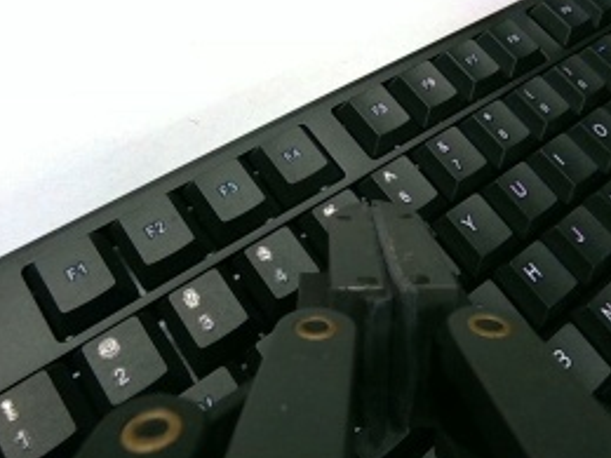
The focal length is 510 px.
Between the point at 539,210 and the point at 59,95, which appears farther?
the point at 59,95

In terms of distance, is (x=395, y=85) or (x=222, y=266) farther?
(x=395, y=85)

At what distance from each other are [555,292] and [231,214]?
80 mm

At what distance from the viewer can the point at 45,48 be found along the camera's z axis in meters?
0.165

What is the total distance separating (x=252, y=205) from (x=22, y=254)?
5.1 cm

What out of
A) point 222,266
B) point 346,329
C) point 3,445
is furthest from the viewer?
point 222,266

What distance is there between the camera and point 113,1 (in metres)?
0.178

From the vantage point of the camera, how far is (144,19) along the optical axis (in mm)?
175

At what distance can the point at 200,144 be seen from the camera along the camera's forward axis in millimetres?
155

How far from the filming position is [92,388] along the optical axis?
10.4cm

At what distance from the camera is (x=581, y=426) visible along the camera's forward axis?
0.050 m

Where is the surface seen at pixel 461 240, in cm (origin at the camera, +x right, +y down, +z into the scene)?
(3.9, 0.3, 12.6)

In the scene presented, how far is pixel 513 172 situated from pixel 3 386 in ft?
0.422

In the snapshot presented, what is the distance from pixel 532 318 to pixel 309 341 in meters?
0.076

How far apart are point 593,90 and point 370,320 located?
0.124 m

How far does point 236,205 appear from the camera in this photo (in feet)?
0.398

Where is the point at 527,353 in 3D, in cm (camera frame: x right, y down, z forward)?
(2.8, 1.5, 6.2)

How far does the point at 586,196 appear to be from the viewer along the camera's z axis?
0.141 metres

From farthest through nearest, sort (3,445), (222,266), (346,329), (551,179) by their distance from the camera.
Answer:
(551,179) > (222,266) > (3,445) > (346,329)

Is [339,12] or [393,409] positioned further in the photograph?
[339,12]

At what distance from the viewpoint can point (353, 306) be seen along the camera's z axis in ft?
0.248

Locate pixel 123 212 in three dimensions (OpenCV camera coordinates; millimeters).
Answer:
(-42, -4, 120)
